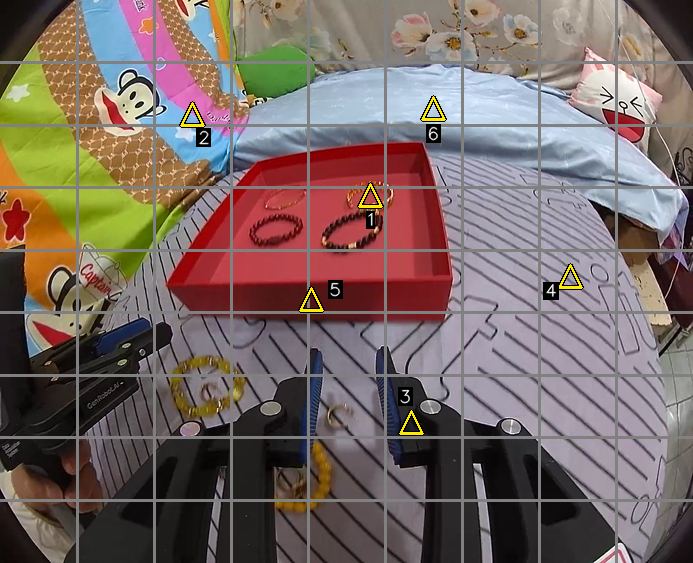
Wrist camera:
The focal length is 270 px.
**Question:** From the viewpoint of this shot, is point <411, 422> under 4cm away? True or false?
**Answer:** False.

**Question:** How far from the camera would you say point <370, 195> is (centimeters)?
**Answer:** Approximately 31.7cm.

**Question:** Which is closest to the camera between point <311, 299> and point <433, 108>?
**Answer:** Point <311, 299>.

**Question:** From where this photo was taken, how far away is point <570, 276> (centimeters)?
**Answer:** Approximately 19.1cm.

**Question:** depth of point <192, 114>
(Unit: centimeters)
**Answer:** Approximately 47.7cm.

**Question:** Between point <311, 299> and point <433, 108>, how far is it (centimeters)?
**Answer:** Approximately 51.3cm.

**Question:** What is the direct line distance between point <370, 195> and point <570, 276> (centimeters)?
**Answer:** Approximately 24.6cm.

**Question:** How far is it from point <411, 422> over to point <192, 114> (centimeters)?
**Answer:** Approximately 75.0cm.

